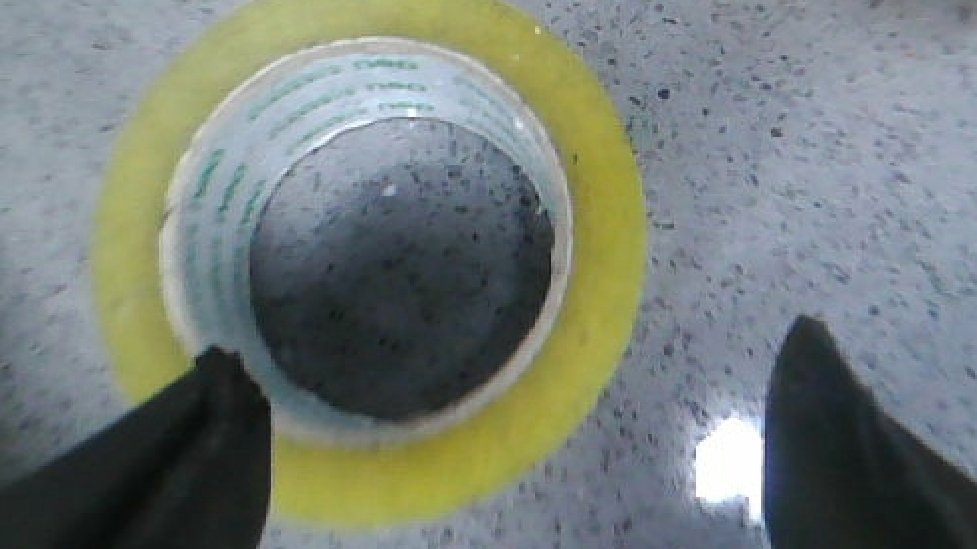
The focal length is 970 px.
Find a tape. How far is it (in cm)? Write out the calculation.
Position in the image: (329, 56)
Edge pixels: (161, 77), (589, 407)
Span in the image = √((589 - 161)² + (407 - 77)²) = 540 px
Physical span ≈ 11.1 cm
Distance from the camera = focal length × physical span / span in the image = 970 × 11.1 / 540 = 19.9 cm
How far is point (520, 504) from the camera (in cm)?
22.9
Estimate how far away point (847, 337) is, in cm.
23.5
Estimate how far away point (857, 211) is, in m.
0.241
